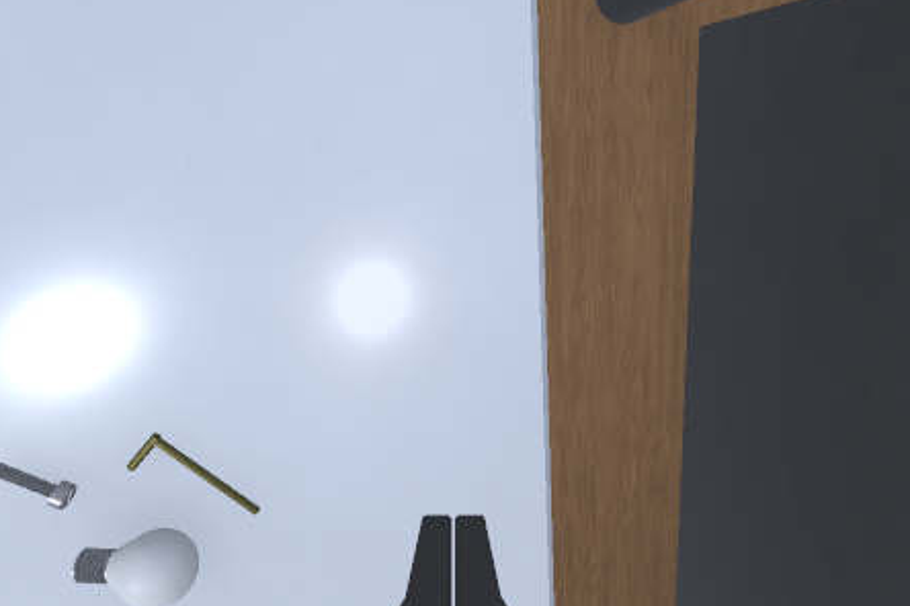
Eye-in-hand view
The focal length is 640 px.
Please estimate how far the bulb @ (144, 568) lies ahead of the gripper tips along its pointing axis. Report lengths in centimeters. Around 6.7 centimeters forward.
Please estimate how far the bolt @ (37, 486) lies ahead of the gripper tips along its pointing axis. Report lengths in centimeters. Around 8.7 centimeters forward.
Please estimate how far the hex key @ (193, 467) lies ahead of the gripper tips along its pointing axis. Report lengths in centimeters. Around 8.8 centimeters forward.
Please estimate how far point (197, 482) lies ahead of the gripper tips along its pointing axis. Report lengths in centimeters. Around 9.1 centimeters forward.
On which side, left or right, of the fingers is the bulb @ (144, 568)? Left, I think.
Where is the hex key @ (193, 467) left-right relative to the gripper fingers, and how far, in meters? Just about 0.094 meters to the left.
